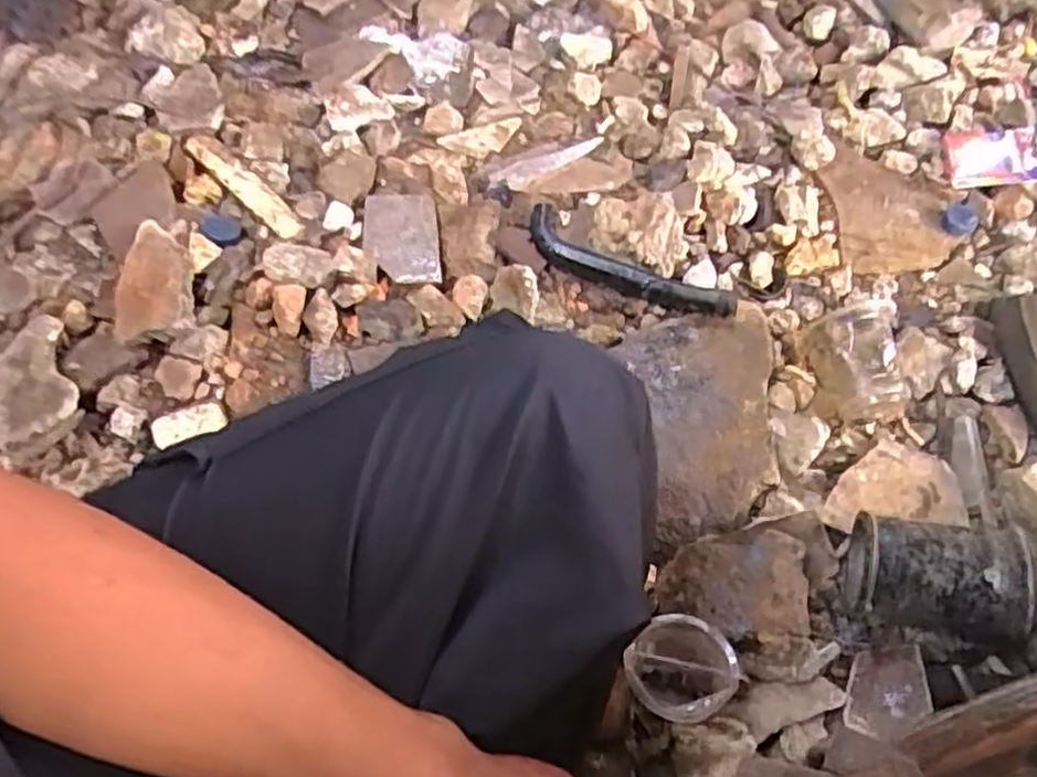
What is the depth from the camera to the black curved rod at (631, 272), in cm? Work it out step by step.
Opposite edges: (529, 222), (728, 315)
Physical size parallel to the image plane: about 20.2 cm
Apparent size = sqrt((728 - 529)^2 + (315 - 222)^2) = 220 px
Focal length: about 800 px
Distance from the camera = focal length * physical size / apparent size = 800 * 20.2 / 220 = 73.5 cm
